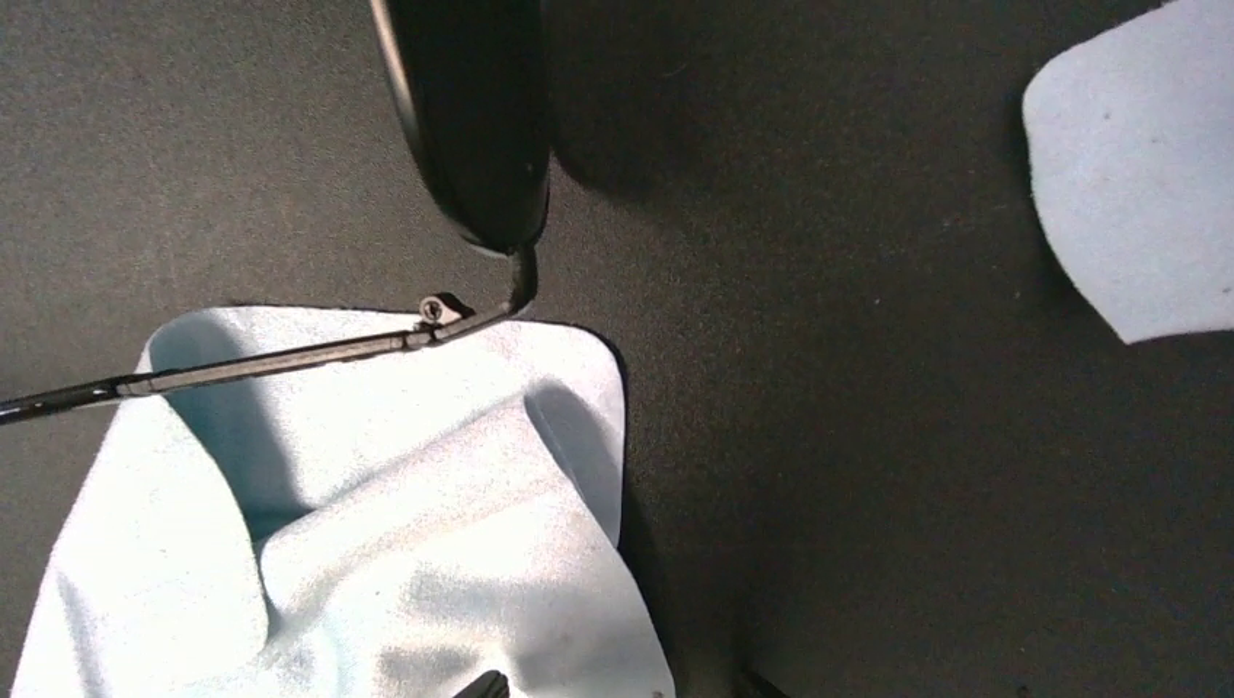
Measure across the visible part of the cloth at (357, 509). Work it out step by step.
Real span ≈ 9.5 cm
Edge pixels: (73, 509), (619, 509)
Span in pixels = 619 − 73 = 546 px
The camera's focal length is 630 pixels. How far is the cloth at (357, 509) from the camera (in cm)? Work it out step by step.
Distance = focal length × real span / span in pixels = 630 × 9.5 / 546 = 11.0 cm
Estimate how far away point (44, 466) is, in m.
0.118
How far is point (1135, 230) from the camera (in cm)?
8.2
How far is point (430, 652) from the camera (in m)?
0.106
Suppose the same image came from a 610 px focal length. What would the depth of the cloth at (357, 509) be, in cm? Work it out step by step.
Distance = focal length × real span / span in pixels = 610 × 9.5 / 546 = 10.6 cm
